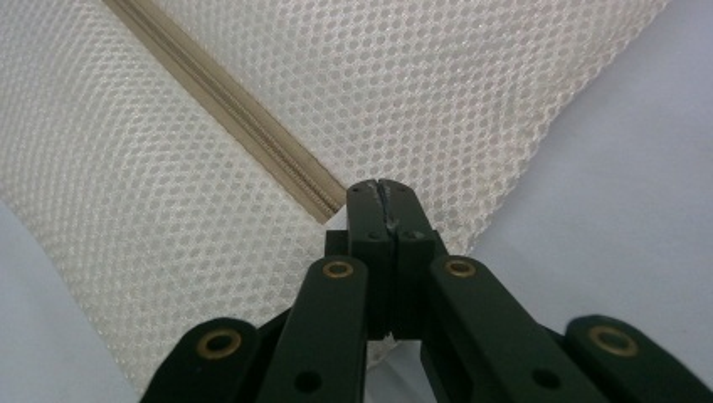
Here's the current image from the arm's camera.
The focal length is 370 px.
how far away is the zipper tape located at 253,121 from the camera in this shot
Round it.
Around 11 centimeters.
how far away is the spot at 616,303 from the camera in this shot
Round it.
Around 10 centimeters.
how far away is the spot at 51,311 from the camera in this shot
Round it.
Around 12 centimeters.
